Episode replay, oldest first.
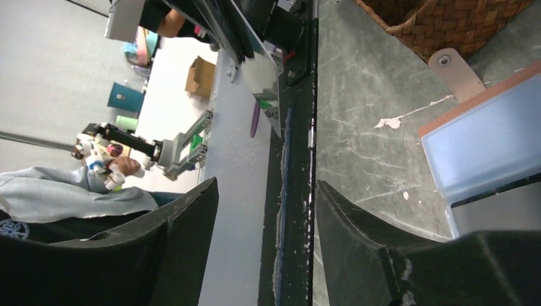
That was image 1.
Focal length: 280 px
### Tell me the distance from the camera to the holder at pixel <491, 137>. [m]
about 0.203m

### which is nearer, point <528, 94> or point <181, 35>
point <528, 94>

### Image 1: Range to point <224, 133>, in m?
about 0.764m

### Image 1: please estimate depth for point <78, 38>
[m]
about 2.678m

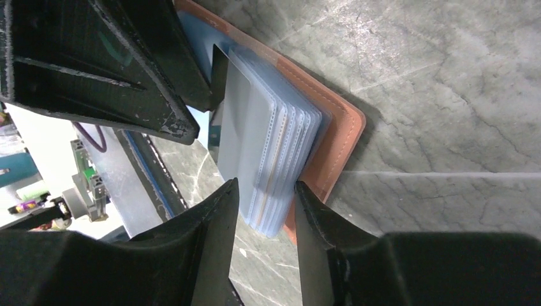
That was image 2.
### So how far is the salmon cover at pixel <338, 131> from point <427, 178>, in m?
about 0.041m

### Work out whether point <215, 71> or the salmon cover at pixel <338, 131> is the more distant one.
point <215, 71>

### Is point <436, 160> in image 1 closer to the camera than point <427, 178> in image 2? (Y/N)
N

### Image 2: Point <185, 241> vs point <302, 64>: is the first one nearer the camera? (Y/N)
Y

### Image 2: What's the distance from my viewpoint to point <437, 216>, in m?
about 0.116m

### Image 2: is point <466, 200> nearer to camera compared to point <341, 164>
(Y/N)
Y

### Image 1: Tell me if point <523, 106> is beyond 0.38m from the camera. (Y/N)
N

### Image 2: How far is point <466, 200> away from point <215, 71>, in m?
about 0.151m

